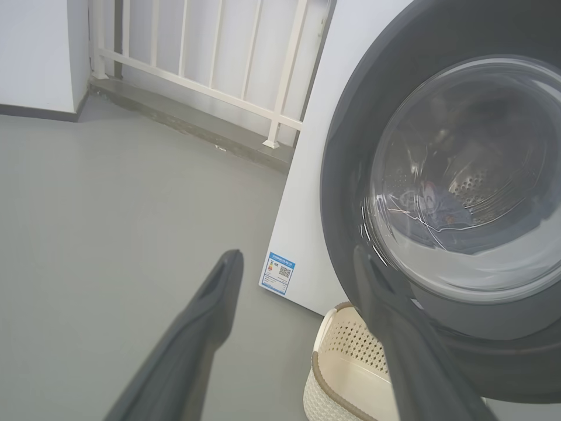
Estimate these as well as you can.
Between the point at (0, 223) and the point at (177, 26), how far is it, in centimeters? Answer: 114.2 cm
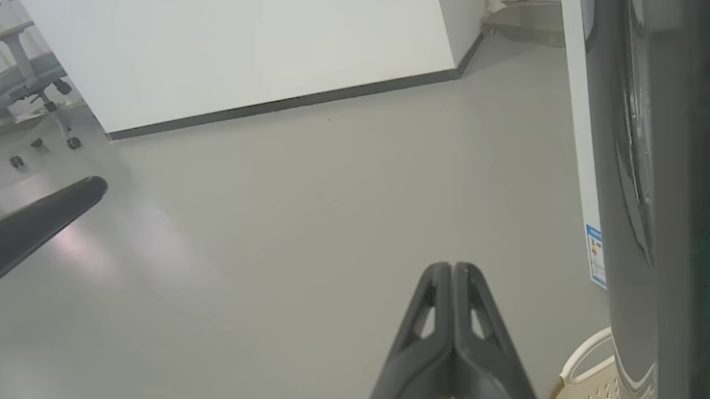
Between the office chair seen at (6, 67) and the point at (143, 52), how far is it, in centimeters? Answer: 104.9 cm
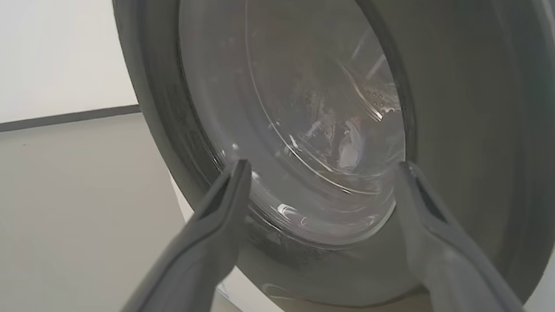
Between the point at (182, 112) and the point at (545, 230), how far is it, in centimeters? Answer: 38.8 cm
